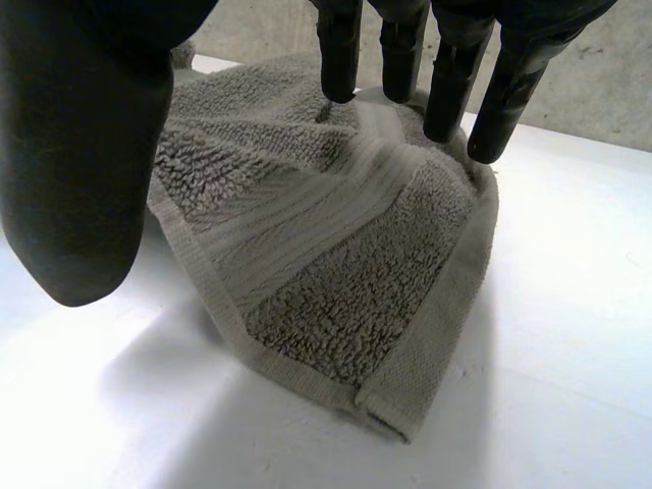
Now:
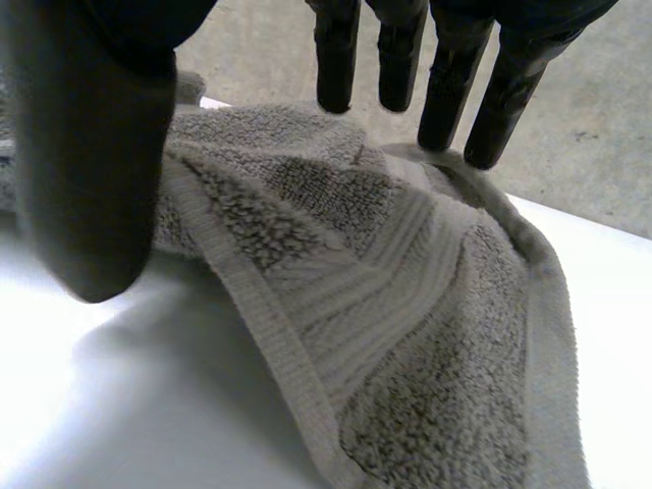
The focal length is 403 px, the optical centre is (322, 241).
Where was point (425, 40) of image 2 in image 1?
hidden
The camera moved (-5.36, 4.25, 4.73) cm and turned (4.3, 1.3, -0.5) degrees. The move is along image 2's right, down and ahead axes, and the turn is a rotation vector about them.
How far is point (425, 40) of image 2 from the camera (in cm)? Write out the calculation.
Match in image 1: hidden, so can't triangulate
Depth by eye ≈ 57.1 cm
